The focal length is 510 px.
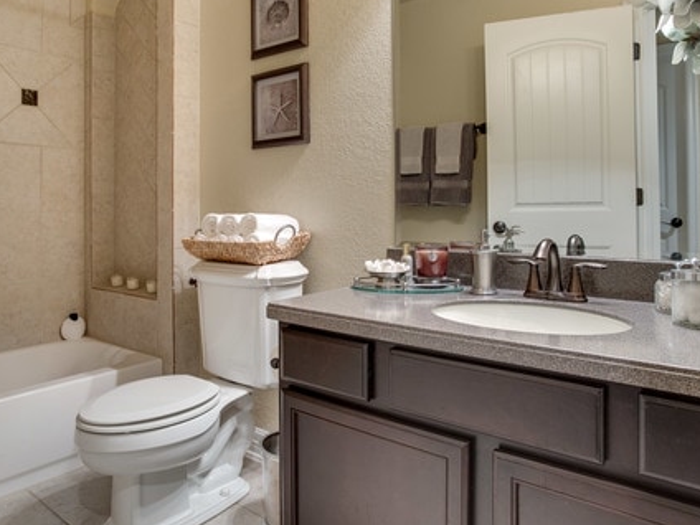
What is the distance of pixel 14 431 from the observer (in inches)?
75.3

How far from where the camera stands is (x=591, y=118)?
1442 mm

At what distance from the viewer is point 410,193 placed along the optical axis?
5.70 feet

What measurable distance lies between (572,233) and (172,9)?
197 cm

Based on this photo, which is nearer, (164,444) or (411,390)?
(411,390)

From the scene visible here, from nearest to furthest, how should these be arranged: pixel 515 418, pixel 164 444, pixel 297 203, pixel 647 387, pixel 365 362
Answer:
1. pixel 647 387
2. pixel 515 418
3. pixel 365 362
4. pixel 164 444
5. pixel 297 203

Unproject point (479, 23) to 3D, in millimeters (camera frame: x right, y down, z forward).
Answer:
(401, -744, 1586)

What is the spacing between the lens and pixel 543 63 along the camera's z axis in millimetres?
1491

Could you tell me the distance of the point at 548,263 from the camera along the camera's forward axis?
1405 mm

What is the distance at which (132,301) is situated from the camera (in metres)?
2.56

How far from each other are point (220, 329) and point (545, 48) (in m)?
1.44

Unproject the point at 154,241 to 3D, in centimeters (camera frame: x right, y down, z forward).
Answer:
(-102, -11, 261)

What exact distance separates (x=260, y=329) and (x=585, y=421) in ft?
3.91

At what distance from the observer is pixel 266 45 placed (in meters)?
2.08

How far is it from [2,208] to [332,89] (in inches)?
73.0

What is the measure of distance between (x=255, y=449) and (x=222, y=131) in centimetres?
143

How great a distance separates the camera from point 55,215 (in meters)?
2.72

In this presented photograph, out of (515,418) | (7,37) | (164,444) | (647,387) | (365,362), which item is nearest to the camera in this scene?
(647,387)

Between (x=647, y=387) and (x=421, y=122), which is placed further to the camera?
(x=421, y=122)

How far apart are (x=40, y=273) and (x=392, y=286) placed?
2.15m

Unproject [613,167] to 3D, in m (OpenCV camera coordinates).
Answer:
(0.71, -0.26, 1.42)

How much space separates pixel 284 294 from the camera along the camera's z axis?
6.20 feet

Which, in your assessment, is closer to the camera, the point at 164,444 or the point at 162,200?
the point at 164,444
